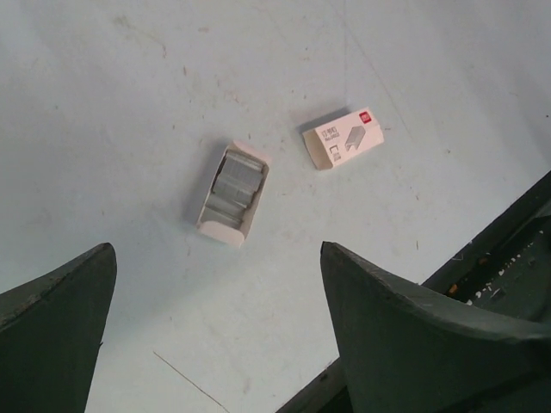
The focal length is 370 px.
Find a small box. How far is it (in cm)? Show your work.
Location: (349, 135)
Edge pixels: (336, 120), (352, 157)
Span in the image = √((352 − 336)² + (157 − 120)²) = 40 px
Physical span ≈ 2.9 cm
Depth = focal length × physical span / span in the image = 370 × 2.9 / 40 = 26.8 cm
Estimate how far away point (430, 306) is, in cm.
8.2
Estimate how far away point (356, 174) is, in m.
0.280
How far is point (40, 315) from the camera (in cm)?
8.7
